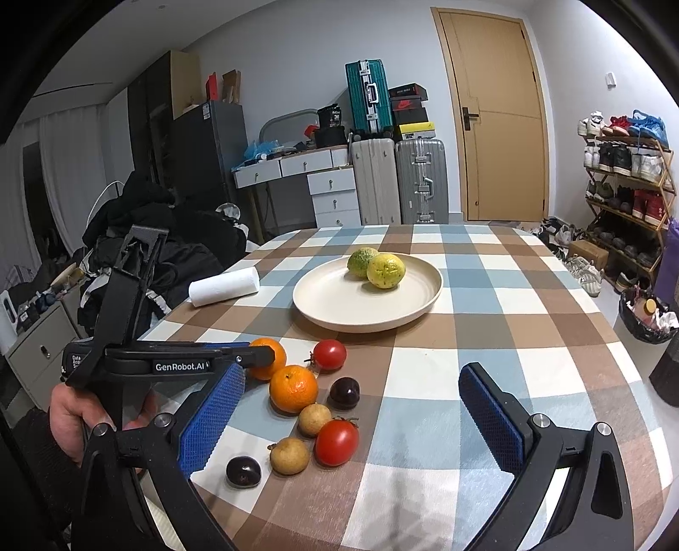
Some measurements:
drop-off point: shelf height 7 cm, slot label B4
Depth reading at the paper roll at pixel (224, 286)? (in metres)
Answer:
Roughly 0.42 m.
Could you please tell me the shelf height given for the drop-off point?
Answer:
7 cm
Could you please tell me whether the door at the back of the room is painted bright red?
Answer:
No, it's light brown.
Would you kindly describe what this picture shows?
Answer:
A hand-held gripper reaches over a checkered tablecloth with assorted fruit and a plate on it, in a room with suitcases, a desk and a shoe rack in the background.
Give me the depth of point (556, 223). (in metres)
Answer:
Roughly 1.75 m.
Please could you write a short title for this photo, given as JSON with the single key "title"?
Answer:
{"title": "Gripper at a Checkered Table"}
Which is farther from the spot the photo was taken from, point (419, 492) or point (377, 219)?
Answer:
Point (377, 219).
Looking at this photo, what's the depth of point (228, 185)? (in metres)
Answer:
Roughly 1.98 m.
